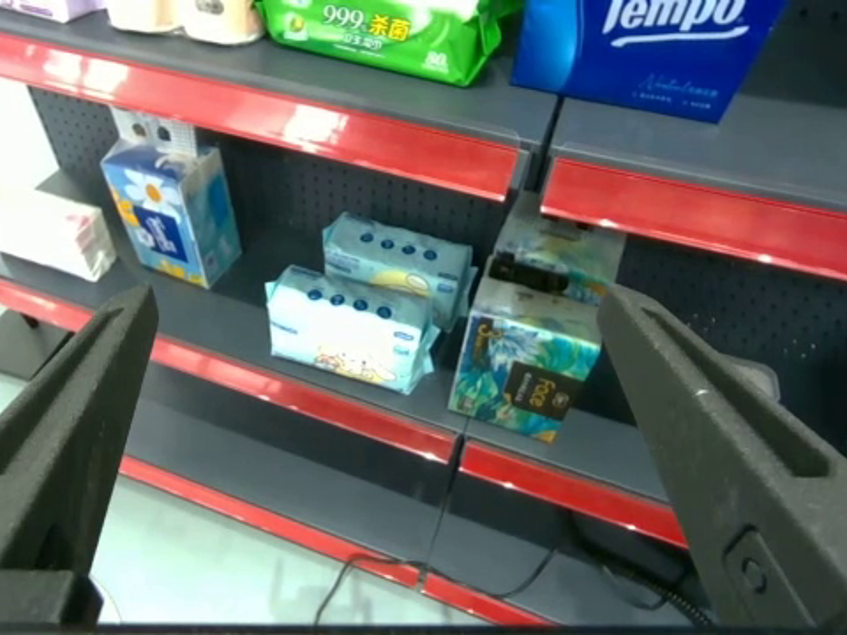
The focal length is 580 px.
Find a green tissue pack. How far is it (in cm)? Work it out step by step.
Position in the image: (427, 37)
Endpoints: (281, 43), (498, 43)
Apparent span = 498 − 281 = 217 px
Actual span ≈ 18.1 cm
Distance from the camera = focal length × actual span / apparent span = 580 × 18.1 / 217 = 48.4 cm
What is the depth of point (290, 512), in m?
0.997
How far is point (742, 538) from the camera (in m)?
0.085
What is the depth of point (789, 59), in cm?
49.8
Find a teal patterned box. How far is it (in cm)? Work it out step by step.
Position in the image: (533, 337)
Endpoints: (468, 329), (588, 371)
Apparent span = √((588 − 468)² + (371 − 329)²) = 127 px
Actual span ≈ 12.6 cm
Distance from the camera = focal length × actual span / apparent span = 580 × 12.6 / 127 = 57.5 cm
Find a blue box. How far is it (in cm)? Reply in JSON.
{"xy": [168, 186], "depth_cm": 72.8}
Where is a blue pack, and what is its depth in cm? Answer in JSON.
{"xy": [653, 55], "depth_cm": 40.8}
